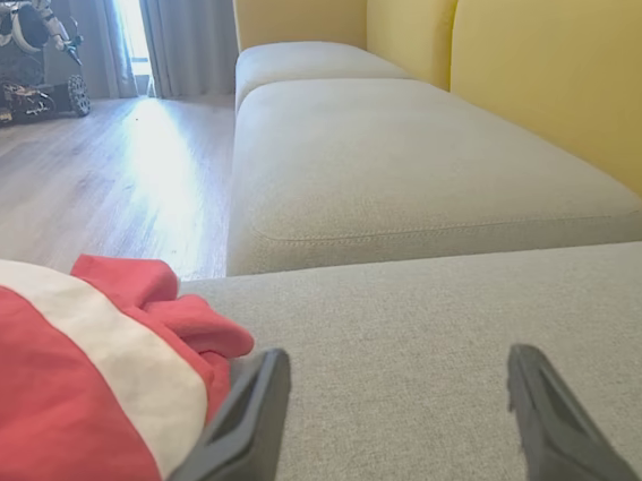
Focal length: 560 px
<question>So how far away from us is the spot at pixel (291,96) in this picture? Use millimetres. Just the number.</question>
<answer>1351</answer>
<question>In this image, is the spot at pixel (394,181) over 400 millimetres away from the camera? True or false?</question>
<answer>True</answer>
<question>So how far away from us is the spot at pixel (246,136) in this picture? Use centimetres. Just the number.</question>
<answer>110.8</answer>
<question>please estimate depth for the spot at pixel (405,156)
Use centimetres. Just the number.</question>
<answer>82.6</answer>
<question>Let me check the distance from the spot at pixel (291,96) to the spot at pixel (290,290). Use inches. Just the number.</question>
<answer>38.7</answer>
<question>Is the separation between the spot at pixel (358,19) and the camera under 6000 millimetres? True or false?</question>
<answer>True</answer>
